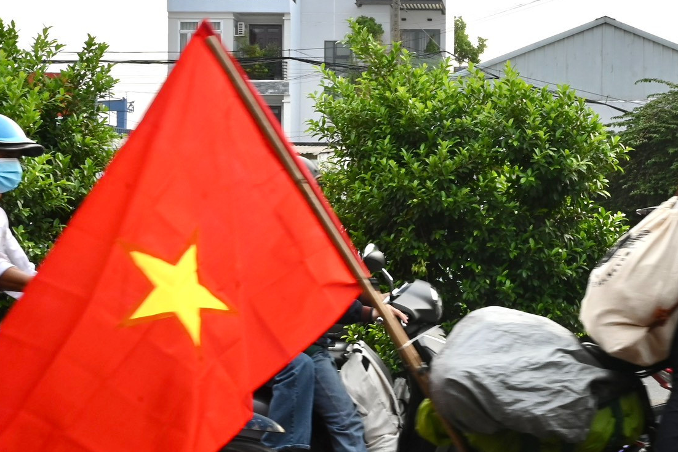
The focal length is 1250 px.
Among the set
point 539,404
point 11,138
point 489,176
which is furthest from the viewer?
point 489,176

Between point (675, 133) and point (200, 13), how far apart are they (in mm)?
30279

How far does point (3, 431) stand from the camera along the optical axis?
3.43 metres

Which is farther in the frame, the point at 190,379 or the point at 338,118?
the point at 338,118

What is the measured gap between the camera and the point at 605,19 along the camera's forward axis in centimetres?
3892

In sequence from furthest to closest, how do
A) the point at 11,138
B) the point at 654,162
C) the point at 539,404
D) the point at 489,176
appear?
the point at 654,162 → the point at 489,176 → the point at 11,138 → the point at 539,404

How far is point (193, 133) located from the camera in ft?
11.2

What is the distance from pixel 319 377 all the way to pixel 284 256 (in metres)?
2.59

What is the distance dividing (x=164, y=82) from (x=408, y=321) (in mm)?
2826

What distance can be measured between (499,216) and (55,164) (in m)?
2.90

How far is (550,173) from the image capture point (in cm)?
821

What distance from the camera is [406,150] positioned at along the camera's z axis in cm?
828

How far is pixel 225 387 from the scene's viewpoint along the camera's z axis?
3366 millimetres

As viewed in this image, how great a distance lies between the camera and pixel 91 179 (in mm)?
8612

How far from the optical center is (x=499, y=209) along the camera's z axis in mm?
8096

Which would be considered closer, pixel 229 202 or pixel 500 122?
pixel 229 202

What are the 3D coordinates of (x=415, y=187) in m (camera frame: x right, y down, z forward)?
(0.49, -0.25, 8.04)

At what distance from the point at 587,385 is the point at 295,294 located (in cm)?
82

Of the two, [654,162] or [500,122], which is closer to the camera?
[500,122]

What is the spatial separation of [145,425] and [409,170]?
499 cm

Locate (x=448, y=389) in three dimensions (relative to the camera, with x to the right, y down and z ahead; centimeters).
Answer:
(28, 42, 317)

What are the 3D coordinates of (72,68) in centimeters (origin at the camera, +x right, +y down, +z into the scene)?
(-180, -107, 898)

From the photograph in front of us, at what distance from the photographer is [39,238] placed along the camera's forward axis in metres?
8.43
